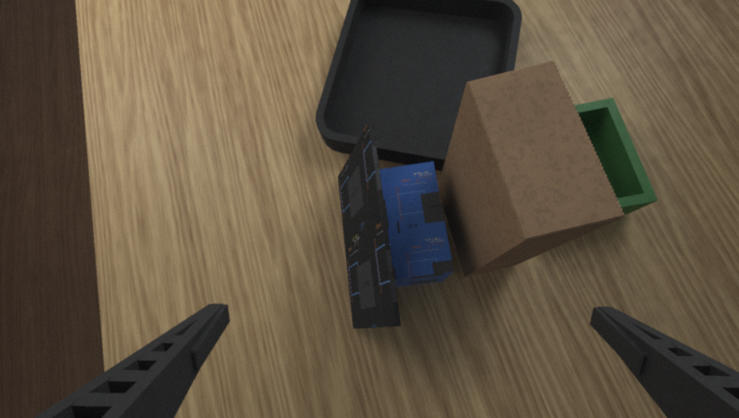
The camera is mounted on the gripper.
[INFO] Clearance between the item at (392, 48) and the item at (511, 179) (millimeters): 4
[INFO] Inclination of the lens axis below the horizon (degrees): 73
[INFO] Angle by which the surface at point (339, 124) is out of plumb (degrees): 90
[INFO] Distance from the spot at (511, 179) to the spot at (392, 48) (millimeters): 282
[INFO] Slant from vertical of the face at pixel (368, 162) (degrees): 23
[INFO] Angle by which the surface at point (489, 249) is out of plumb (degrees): 0
